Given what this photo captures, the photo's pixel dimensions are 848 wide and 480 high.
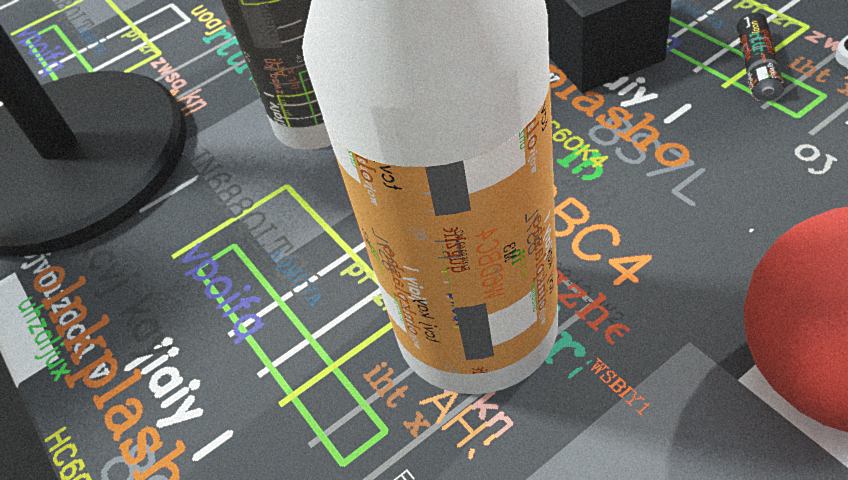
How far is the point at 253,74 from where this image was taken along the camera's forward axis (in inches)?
14.47

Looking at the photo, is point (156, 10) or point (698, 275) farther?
point (156, 10)

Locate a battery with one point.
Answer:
(760, 57)

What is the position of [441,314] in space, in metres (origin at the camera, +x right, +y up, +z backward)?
(0.006, -0.024, -0.253)

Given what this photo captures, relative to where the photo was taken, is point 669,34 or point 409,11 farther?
point 669,34

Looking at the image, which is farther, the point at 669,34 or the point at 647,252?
the point at 669,34

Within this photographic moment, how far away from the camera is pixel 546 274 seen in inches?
10.30

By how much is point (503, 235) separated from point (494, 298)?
2.9 centimetres

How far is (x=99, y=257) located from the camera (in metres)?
0.367

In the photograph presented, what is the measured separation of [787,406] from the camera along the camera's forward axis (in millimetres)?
271

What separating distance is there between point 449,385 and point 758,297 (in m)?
0.112

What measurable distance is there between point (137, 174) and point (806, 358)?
29.9 cm

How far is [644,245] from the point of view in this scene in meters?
0.324

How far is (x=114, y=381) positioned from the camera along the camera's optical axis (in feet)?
1.053

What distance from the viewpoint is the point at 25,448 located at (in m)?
1.166

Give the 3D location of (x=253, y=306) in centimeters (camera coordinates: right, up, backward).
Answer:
(-7.3, -2.8, -33.5)

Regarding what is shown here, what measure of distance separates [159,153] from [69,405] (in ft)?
0.428

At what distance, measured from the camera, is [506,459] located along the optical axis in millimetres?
275
